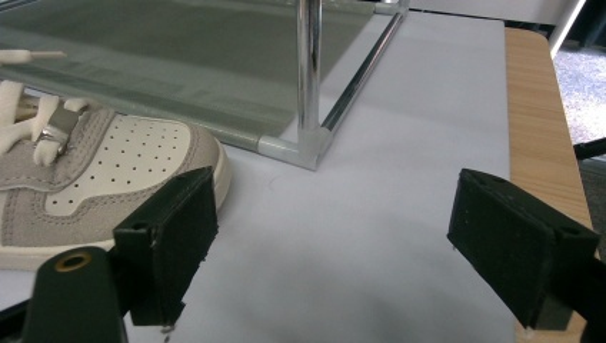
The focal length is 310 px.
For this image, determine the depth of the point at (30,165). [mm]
116 mm
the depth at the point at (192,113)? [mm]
211 mm
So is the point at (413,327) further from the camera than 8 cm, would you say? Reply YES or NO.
YES
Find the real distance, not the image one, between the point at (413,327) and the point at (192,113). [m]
0.179 m
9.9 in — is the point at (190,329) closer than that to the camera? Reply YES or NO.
YES
